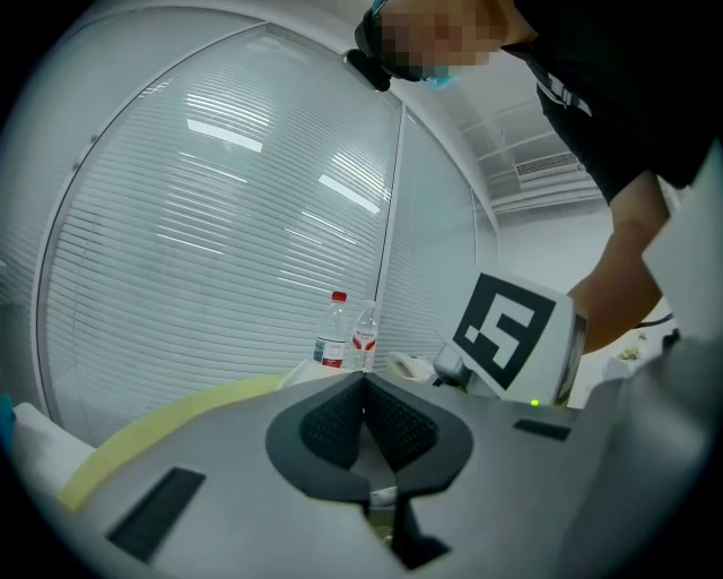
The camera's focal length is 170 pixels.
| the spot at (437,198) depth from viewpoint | 100.4 cm |
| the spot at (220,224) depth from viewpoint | 35.0 cm |
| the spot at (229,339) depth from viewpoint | 36.4 cm |
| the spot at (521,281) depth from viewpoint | 7.7 cm |
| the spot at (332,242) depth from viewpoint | 54.5 cm |
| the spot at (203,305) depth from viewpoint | 32.8 cm |
